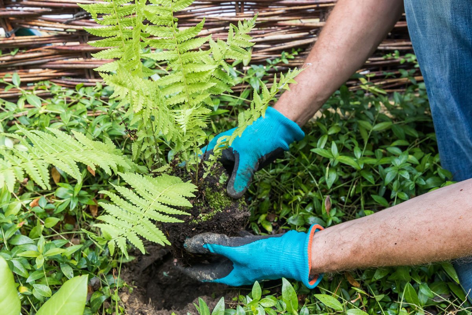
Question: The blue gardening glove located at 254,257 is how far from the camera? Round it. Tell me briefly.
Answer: Around 34 inches.

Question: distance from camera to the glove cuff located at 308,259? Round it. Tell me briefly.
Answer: About 33 inches from the camera.

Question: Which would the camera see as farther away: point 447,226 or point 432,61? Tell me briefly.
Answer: I'd go with point 432,61.

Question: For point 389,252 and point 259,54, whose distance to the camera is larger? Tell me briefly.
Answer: Point 259,54 is more distant.

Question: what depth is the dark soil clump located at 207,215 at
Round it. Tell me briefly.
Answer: It's 36 inches away.

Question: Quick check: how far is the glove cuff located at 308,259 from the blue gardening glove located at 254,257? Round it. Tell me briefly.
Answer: About 4 inches apart.

